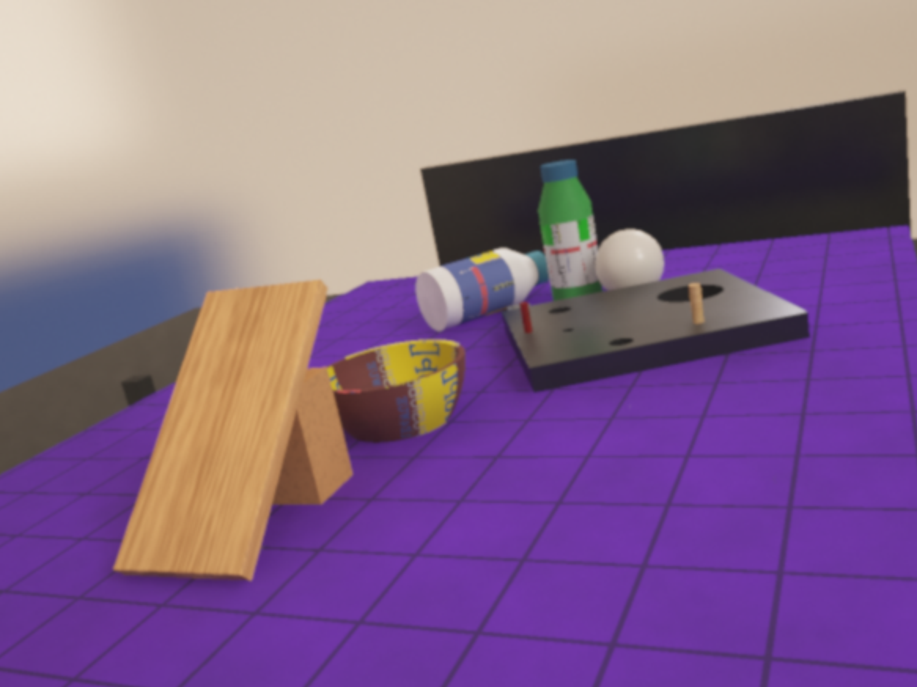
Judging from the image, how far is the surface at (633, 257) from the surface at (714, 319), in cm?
14.8
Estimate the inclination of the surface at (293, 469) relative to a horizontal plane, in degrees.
90
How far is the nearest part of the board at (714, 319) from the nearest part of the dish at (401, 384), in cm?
4.1
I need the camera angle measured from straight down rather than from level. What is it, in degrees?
75
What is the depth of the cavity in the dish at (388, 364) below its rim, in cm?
3.6
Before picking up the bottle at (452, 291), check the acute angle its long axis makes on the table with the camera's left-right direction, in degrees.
31
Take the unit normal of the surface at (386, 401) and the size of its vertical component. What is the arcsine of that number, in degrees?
12
